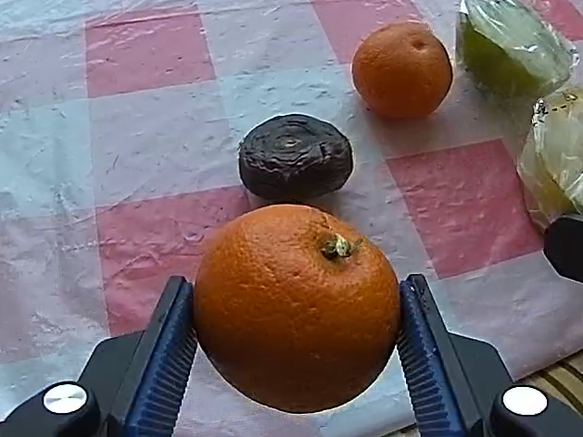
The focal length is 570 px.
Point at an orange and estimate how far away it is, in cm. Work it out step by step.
Location: (293, 295)
Endpoints: (200, 262), (389, 356)
Size in pixels = sqrt((389 - 200)**2 + (356 - 262)**2) = 211 px
Physical size ~ 4.1 cm
Depth = focal length * physical size / size in pixels = 570 * 4.1 / 211 = 11.1 cm
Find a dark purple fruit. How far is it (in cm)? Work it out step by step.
Location: (293, 157)
Endpoints: (238, 158), (352, 158)
Size in pixels = 352 - 238 = 114 px
Physical size ~ 3.8 cm
Depth = focal length * physical size / size in pixels = 570 * 3.8 / 114 = 19.0 cm
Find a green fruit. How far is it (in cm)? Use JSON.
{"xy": [509, 48], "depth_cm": 22.6}
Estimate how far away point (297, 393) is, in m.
0.102
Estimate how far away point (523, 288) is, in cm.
19.5
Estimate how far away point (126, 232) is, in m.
0.193
